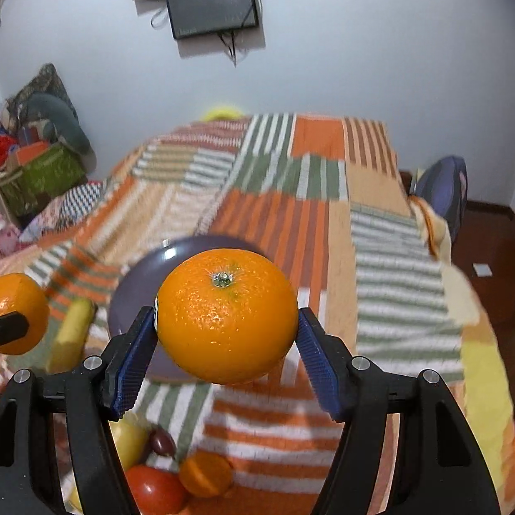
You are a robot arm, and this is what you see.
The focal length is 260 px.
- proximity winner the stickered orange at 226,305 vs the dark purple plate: the stickered orange
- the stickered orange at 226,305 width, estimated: 6 cm
